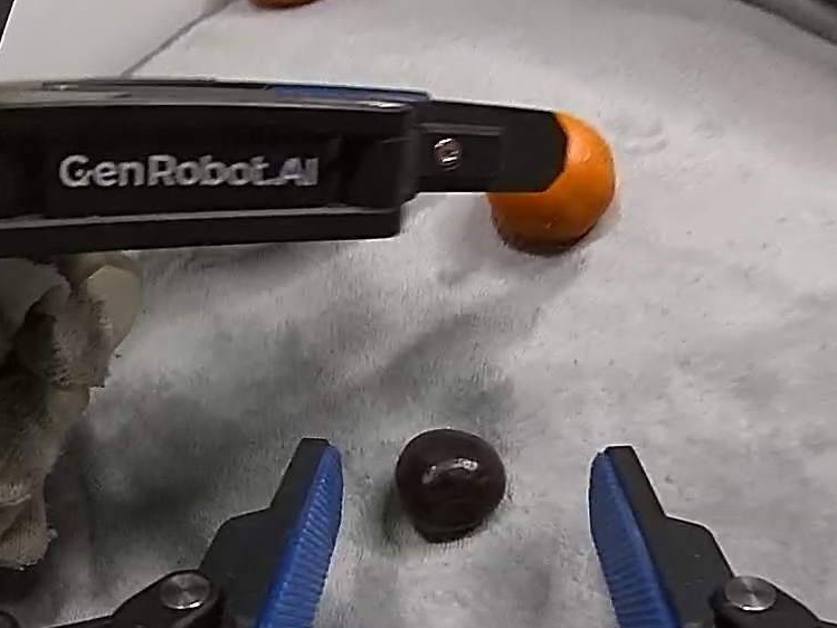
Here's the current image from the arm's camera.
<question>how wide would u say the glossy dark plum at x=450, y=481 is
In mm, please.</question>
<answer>24 millimeters.</answer>
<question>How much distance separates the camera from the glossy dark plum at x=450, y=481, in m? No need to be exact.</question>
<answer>0.14 meters.</answer>
